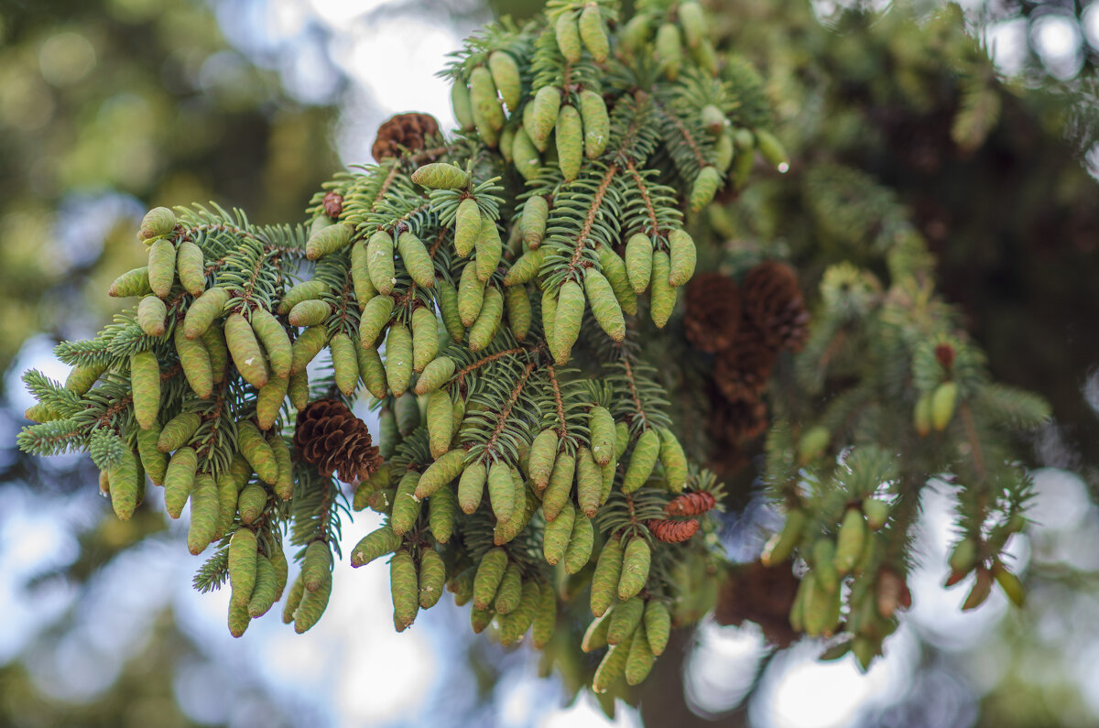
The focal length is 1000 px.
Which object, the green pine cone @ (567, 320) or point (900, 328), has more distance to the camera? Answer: point (900, 328)
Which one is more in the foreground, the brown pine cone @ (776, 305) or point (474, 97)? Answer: point (474, 97)
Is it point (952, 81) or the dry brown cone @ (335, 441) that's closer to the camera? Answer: dry brown cone @ (335, 441)
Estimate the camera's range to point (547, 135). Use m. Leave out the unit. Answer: 0.440
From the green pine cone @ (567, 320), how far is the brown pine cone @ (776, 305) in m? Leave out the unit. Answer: 0.204
